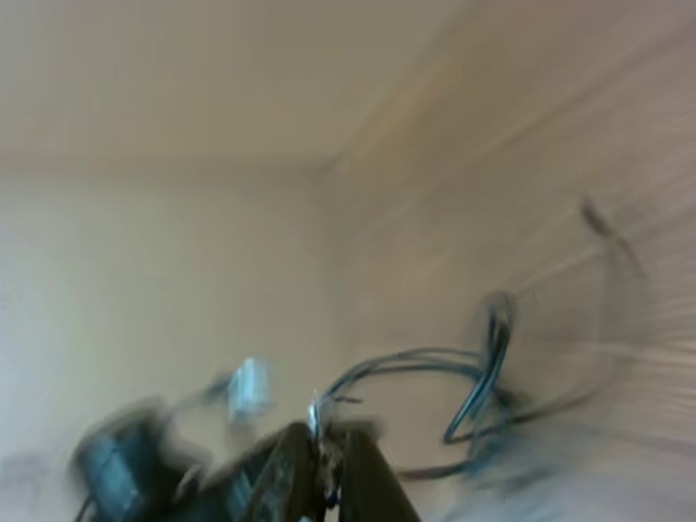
camera to pixel (x=307, y=107) distance pls
=> 820 millimetres
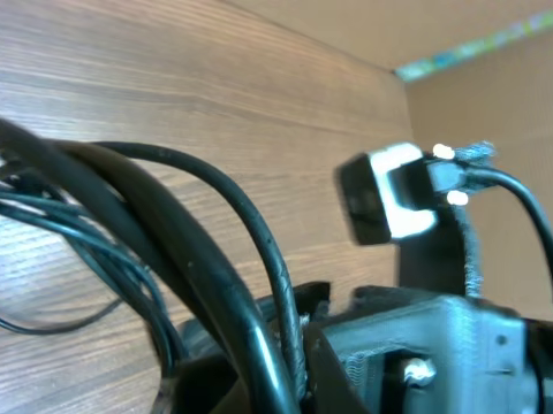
camera to pixel (x=298, y=246) distance pls
=> 578 millimetres
